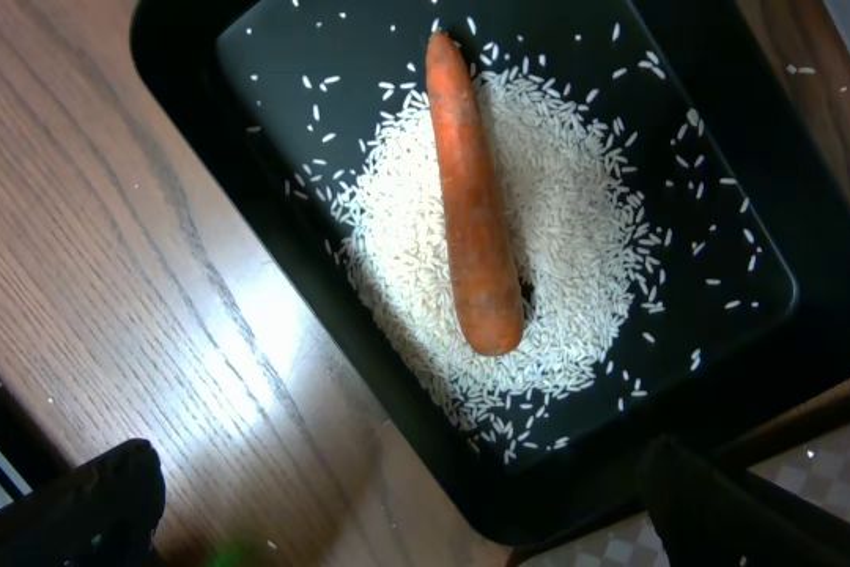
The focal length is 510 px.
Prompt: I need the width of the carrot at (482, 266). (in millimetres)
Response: Edge to edge, the carrot at (482, 266) spans 24 mm.

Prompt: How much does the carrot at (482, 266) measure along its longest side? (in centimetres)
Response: The maximum extent of the carrot at (482, 266) is roughly 12.8 cm.

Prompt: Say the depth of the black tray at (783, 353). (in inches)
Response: From the viewpoint of this photo, the black tray at (783, 353) is 8.7 in away.

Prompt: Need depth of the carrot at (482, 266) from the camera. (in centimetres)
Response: The carrot at (482, 266) lies at roughly 20.9 cm from the camera.

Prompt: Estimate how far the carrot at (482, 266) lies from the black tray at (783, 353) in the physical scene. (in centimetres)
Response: The Euclidean distance from the black tray at (783, 353) to the carrot at (482, 266) measures 13.9 cm.

